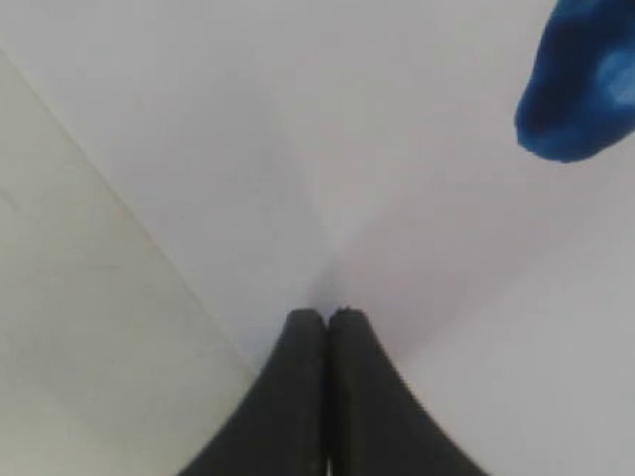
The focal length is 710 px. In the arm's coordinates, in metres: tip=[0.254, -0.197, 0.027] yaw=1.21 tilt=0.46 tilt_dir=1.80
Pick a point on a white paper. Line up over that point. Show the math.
White paper: at (281, 45)
Going straight down, the gripper lands at: (305, 345)
Error right in the picture ≈ -0.004 m
Error up in the picture ≈ 0.053 m
Picture right, in the arm's axes = (cos(yaw), sin(yaw)) = (cos(1.21), sin(1.21)) = (0.353, 0.936)
Picture up, in the arm's axes = (-sin(yaw), cos(yaw)) = (-0.936, 0.353)
Move = error right × picture right + error up × picture up = -0.004 × (0.353, 0.936) + 0.053 × (-0.936, 0.353) = (-0.051, 0.015) m
New position = tip + move = (0.254, -0.197) + (-0.051, 0.015) = (0.203, -0.182) m
Length of the move = √((-0.051)² + 0.015²) = 0.053 m
Lined up already (within 0.02 m)? 0.053 ≥ 0.02, so no
